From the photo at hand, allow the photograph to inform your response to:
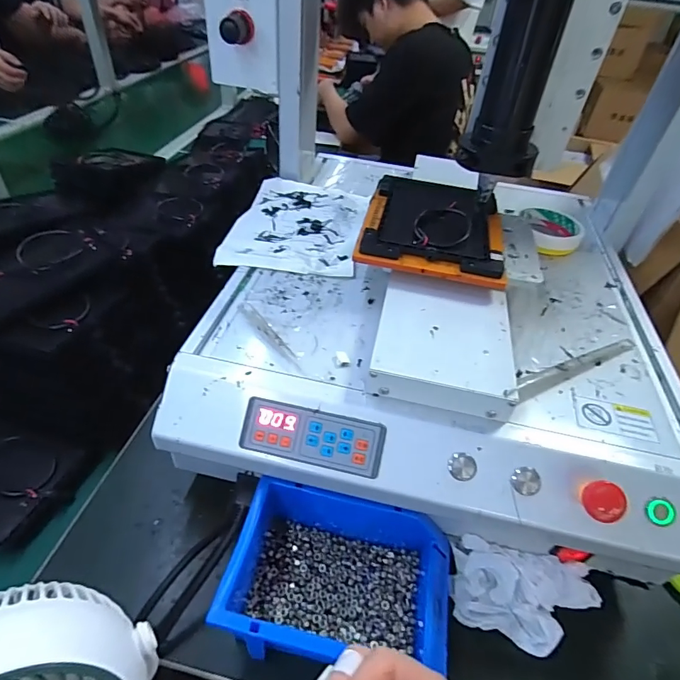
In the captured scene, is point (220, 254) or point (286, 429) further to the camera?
point (220, 254)

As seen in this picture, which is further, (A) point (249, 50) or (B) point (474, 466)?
(A) point (249, 50)

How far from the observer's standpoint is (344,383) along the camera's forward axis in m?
0.373

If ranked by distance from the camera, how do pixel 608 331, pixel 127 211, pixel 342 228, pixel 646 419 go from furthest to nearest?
pixel 127 211, pixel 342 228, pixel 608 331, pixel 646 419

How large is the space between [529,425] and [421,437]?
9.1 cm

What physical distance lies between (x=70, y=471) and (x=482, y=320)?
1.484ft

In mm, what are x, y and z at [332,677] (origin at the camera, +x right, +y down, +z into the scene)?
(-4, 182, 233)

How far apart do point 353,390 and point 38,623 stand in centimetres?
25.3

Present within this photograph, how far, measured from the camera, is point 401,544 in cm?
40.7

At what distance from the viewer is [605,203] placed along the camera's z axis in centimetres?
65.7

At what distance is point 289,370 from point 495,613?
276 millimetres

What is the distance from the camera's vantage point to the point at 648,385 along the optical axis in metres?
0.403

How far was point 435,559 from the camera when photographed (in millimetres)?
377

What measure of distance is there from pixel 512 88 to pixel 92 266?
1.638ft

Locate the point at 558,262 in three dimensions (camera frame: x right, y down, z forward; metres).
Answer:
(0.280, -0.099, 0.552)

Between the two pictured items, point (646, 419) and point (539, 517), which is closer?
point (539, 517)

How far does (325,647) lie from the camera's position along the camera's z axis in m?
0.298

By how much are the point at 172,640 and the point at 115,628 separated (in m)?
0.095

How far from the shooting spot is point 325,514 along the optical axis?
427 mm

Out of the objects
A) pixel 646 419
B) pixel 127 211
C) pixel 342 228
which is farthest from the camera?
pixel 127 211

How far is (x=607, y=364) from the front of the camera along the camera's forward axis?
0.417 metres

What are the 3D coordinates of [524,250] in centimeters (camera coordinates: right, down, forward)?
(20.6, -10.0, 48.2)

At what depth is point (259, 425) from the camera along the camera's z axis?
0.355m
